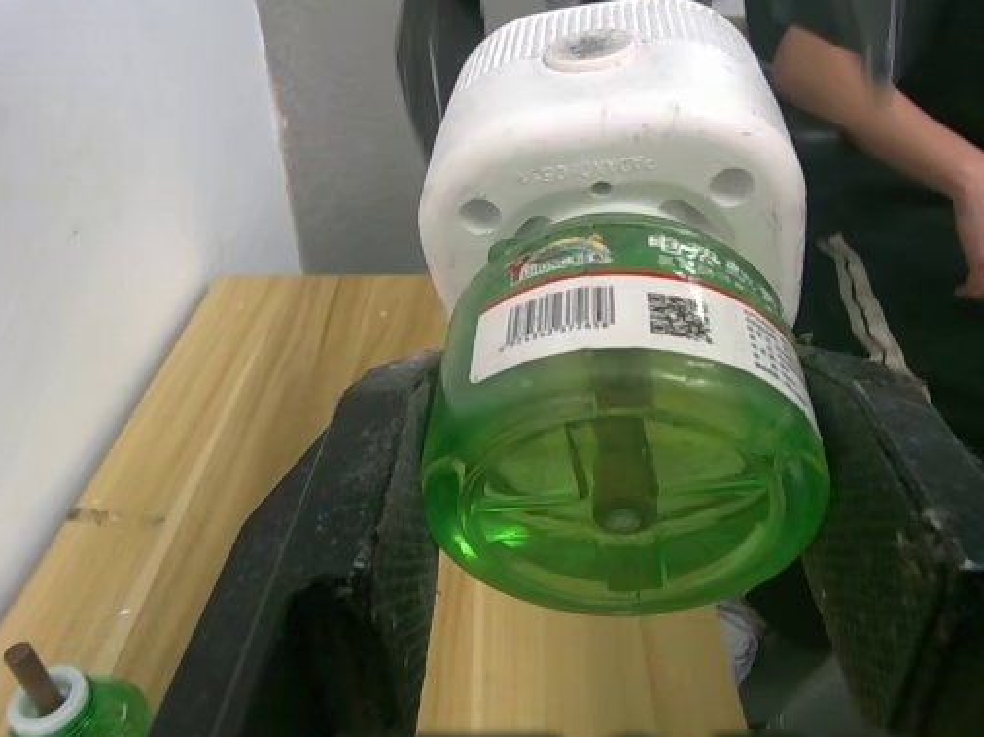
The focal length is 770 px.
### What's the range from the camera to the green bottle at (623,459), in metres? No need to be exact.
0.08m

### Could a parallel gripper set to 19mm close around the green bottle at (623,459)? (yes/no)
No

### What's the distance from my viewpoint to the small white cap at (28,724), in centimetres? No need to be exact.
22cm

